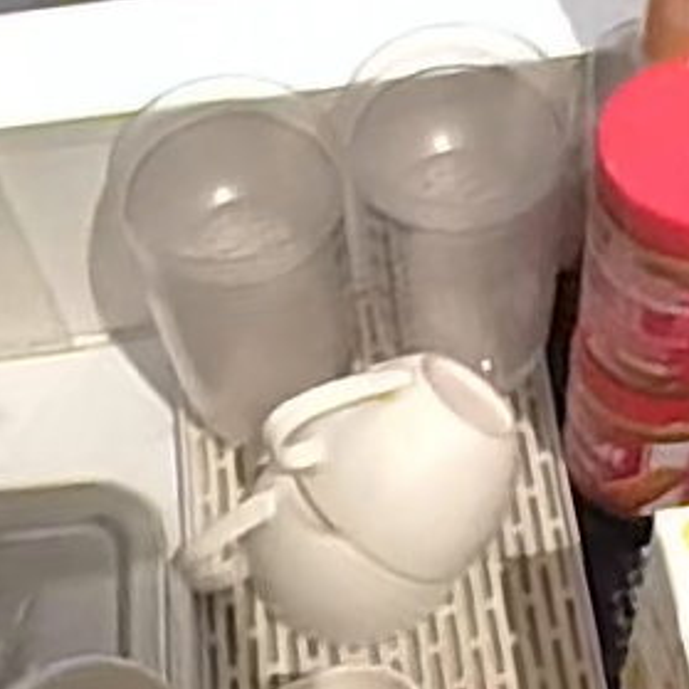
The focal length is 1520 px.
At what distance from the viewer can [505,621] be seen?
2.123 feet

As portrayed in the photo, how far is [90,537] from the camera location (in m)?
0.689

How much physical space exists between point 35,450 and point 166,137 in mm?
201

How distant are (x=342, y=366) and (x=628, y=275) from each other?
0.561 feet

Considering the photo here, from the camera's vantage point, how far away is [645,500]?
637mm

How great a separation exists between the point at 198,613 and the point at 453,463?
0.448 ft

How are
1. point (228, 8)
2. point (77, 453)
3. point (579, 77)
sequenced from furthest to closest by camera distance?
point (77, 453), point (228, 8), point (579, 77)

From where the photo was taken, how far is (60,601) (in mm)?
680

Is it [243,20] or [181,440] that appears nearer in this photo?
[243,20]

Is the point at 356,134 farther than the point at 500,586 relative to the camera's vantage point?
No

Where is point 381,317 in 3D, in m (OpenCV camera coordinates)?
(0.016, -0.011, 0.648)

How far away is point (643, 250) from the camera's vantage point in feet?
1.687

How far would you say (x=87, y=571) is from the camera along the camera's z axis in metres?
0.686

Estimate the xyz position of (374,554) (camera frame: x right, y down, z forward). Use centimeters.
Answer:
(1.2, 8.6, 62.0)

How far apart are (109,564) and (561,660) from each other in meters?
0.207

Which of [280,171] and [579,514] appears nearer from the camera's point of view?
[280,171]

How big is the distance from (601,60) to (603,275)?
10.2 centimetres

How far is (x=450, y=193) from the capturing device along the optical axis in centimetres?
61.5

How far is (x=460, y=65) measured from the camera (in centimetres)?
59.3

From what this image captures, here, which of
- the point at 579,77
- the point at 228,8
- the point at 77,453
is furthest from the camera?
the point at 77,453

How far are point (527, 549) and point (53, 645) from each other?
0.705 feet

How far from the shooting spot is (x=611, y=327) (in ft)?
1.805

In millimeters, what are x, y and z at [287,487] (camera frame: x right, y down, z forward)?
(-23, 58, 617)
